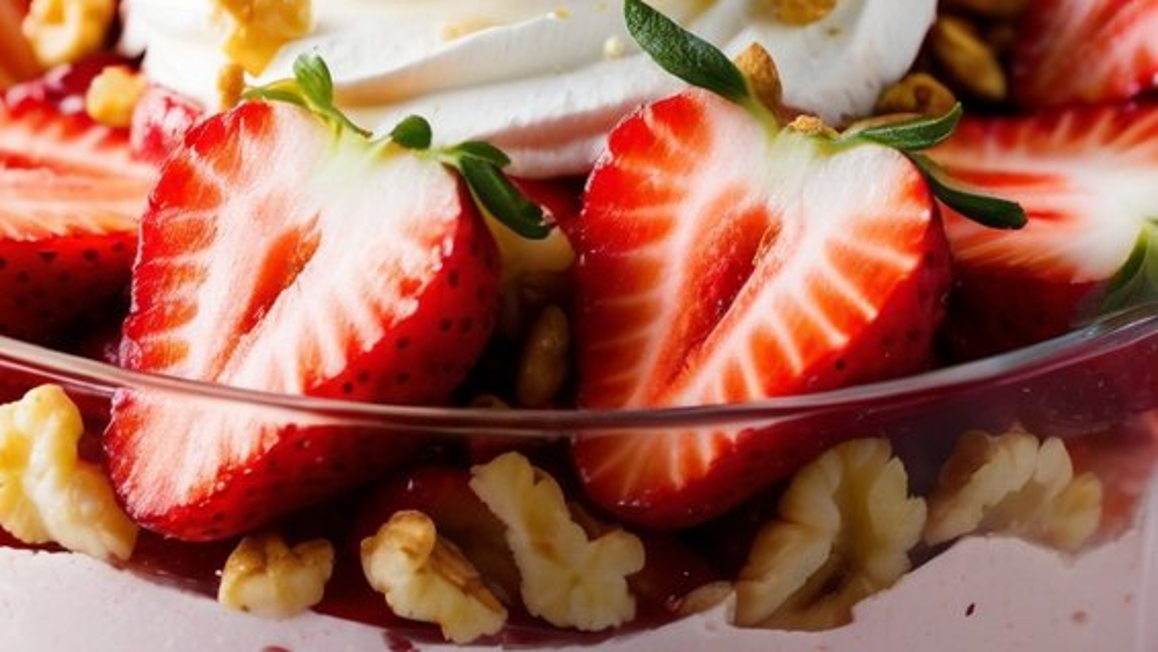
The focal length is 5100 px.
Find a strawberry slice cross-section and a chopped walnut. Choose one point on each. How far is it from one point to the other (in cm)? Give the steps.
Strawberry slice cross-section: at (298, 304), depth ≈ 44.9 cm
Chopped walnut: at (833, 538), depth ≈ 44.1 cm
Offset in the image plane ≈ 5.1 cm
Depth offset = 44.9 − 44.1 = 0.8 cm
Total distance = √(offset in the image plane² + depth offset²) = √(5.1² + 0.8²) = 5.2 cm
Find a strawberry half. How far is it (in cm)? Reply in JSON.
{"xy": [745, 277], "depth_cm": 45.0}
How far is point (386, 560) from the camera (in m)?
0.437
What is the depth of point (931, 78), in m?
0.500
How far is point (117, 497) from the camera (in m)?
0.444
